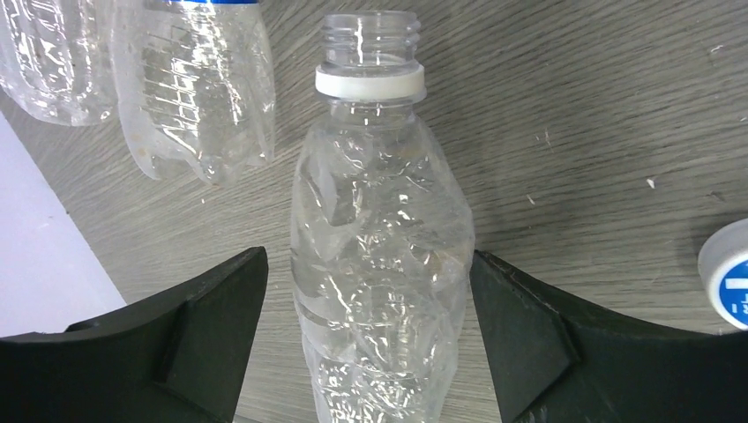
How far away from the viewer does the slim bottle at (x=383, y=235) sit? (in cm)

About 11.1 centimetres.

how far left or right do the fingers have to go to be in line with the slim bottle at (x=383, y=235)
(in cm)

Right 0.6 centimetres.

